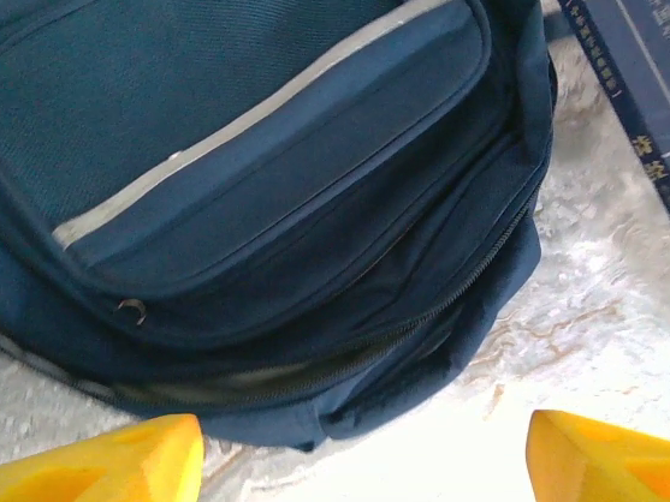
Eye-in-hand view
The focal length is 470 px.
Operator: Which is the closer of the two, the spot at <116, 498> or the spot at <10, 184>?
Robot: spot at <116, 498>
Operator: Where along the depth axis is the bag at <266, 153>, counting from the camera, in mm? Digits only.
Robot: 219
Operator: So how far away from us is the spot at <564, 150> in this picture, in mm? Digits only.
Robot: 328
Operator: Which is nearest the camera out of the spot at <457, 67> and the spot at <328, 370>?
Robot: spot at <328, 370>
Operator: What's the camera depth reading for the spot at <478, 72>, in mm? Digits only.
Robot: 229
